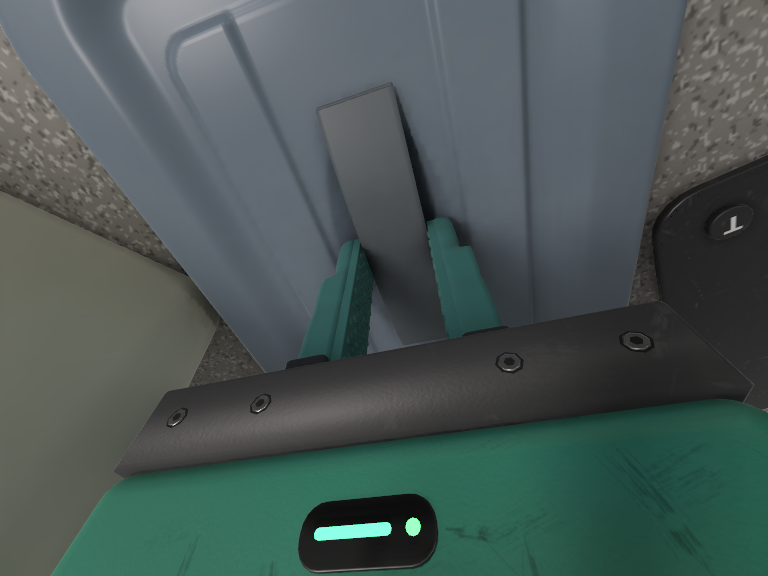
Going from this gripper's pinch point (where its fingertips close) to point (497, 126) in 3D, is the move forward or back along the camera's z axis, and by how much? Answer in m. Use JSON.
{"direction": "back", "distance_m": 0.032}

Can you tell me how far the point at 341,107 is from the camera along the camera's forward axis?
11.7 centimetres

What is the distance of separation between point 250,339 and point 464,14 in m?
0.18

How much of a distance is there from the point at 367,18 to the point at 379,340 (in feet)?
0.48

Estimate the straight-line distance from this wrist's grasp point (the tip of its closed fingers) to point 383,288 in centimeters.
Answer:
2.1

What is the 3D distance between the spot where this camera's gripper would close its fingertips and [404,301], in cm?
2.8

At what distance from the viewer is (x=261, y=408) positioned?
65 millimetres

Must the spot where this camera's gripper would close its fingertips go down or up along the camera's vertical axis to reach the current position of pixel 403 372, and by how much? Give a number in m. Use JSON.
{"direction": "down", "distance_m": 0.036}

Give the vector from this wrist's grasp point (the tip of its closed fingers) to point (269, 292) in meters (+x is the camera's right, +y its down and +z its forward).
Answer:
(-0.068, 0.021, 0.019)

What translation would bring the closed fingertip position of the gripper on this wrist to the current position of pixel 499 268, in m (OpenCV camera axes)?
(0.050, 0.009, 0.005)

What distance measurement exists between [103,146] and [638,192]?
21.4cm

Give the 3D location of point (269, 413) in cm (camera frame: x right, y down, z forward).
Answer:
(-2.3, 2.5, 6.4)

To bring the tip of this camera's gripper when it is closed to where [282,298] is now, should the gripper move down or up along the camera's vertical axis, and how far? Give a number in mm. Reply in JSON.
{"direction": "down", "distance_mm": 25}

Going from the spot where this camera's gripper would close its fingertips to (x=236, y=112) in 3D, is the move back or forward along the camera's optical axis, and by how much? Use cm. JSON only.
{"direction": "back", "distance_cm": 3.2}

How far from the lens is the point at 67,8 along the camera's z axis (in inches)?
3.97

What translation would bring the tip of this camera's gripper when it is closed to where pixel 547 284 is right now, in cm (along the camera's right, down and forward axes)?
(7.8, 1.7, 1.4)

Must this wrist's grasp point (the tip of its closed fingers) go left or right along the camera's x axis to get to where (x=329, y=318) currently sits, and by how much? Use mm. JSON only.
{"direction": "left", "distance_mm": 25}

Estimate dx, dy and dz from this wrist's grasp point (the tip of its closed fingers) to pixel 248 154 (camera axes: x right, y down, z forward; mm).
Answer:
(-61, -34, -24)

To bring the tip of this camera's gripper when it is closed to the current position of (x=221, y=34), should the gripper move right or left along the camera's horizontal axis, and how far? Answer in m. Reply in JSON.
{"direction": "left", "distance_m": 0.061}

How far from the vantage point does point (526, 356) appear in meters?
0.06
